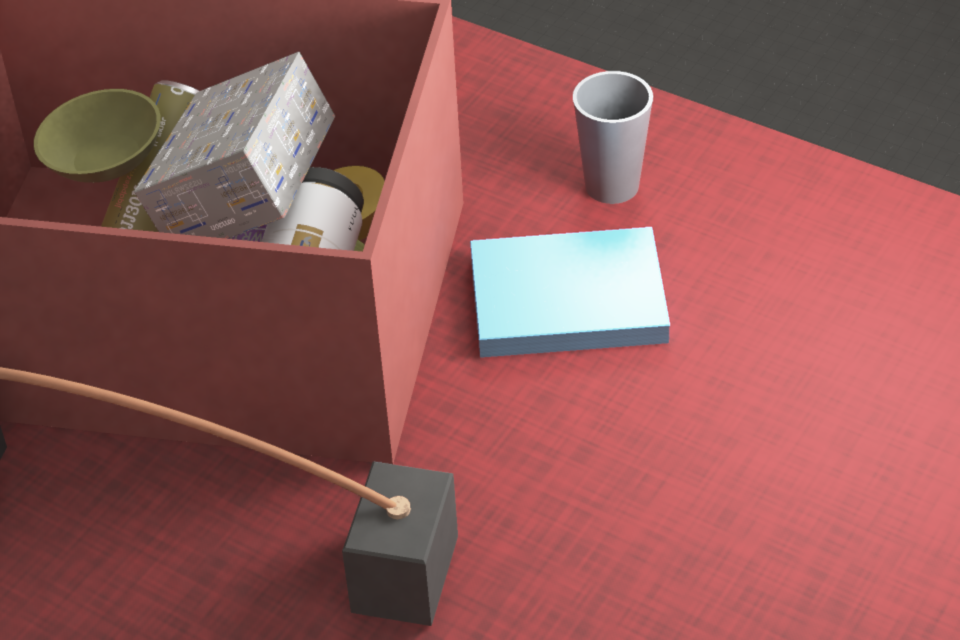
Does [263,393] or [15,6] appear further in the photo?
[15,6]

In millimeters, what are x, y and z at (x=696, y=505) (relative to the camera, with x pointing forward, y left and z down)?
(1532, -163, 140)

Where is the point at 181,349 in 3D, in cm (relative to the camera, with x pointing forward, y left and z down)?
(151.6, 22.2, 2.2)

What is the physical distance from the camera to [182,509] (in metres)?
1.549

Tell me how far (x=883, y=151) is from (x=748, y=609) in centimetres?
159.2

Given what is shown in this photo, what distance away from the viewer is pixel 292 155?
4.999 ft

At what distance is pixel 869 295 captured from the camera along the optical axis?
1679 mm

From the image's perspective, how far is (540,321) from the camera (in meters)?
1.642

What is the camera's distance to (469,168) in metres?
1.808

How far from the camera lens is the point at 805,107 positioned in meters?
3.015

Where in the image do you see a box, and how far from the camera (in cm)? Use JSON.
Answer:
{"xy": [568, 292], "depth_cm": 166.4}

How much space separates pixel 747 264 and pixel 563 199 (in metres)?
0.175

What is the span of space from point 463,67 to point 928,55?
1379 millimetres

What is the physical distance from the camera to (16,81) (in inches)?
69.06

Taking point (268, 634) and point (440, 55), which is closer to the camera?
point (268, 634)

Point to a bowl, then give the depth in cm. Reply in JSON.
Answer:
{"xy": [98, 135], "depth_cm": 163.6}

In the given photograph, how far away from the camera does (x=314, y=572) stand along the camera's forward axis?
1.503 metres

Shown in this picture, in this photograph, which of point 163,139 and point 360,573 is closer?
point 360,573

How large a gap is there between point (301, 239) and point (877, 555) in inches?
18.99
